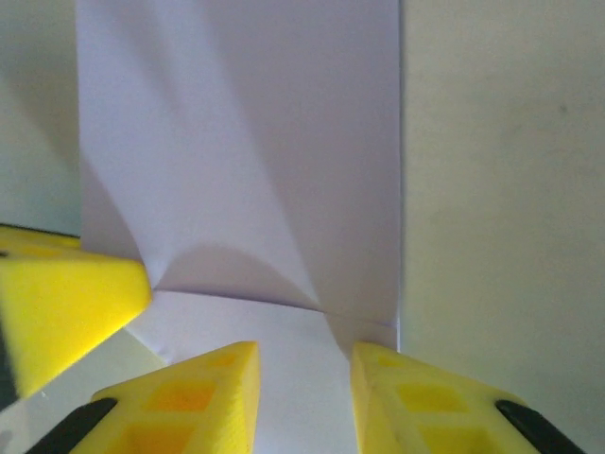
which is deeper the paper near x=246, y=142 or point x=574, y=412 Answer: The paper near x=246, y=142
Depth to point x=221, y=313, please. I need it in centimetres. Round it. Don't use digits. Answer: Twelve centimetres
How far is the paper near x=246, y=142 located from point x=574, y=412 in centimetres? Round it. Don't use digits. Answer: Ten centimetres
